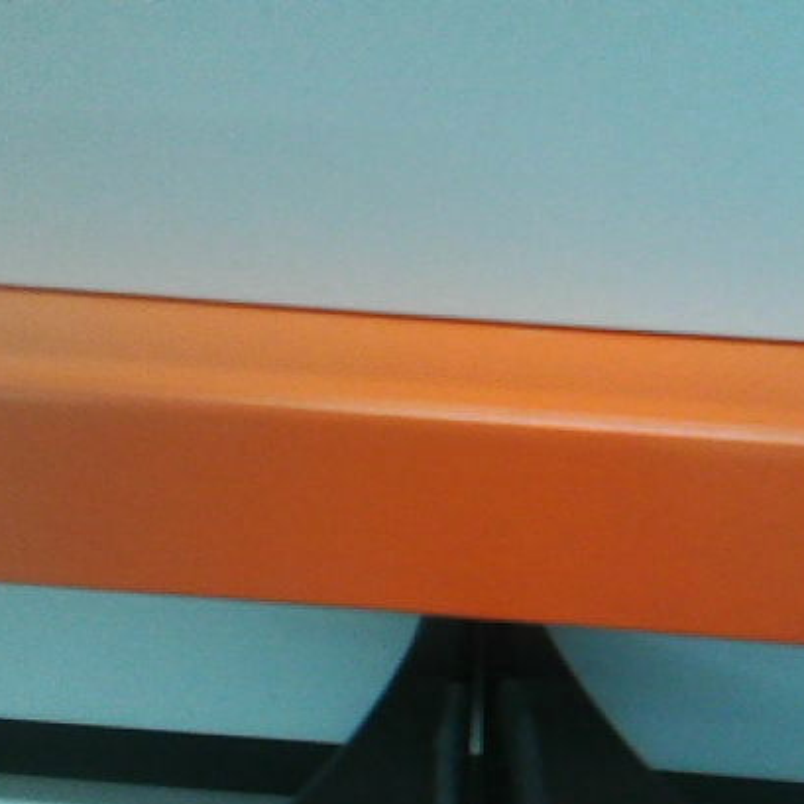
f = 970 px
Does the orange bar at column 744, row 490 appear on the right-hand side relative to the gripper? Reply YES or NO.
YES
